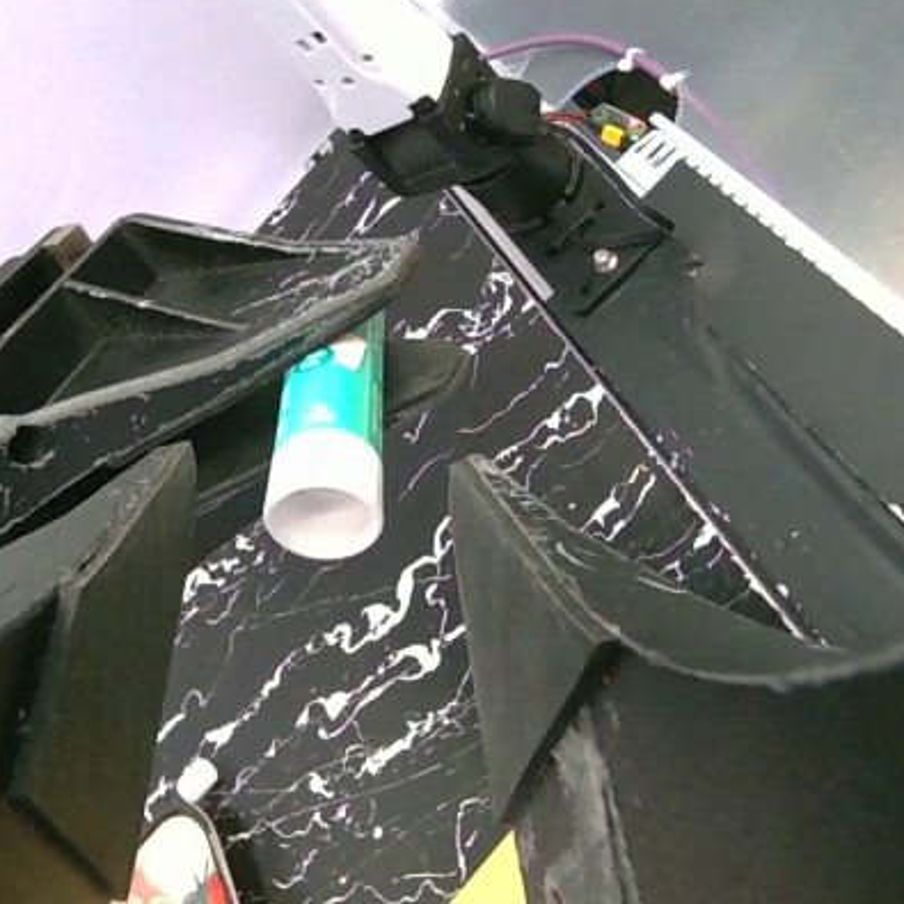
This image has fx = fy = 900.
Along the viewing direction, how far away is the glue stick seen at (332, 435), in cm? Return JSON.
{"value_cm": 15.0}
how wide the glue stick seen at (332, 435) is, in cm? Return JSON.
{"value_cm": 1.8}
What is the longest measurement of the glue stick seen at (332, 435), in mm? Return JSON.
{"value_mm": 39}
